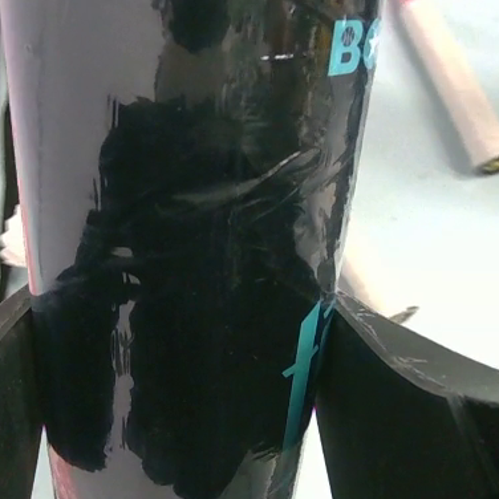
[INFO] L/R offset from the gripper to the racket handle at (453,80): 19.9 cm to the right
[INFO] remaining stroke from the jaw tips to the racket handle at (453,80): 25.0 cm
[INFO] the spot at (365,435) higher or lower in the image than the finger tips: lower
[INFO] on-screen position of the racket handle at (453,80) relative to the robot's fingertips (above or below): above
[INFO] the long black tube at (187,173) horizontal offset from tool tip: 0.1 cm to the right
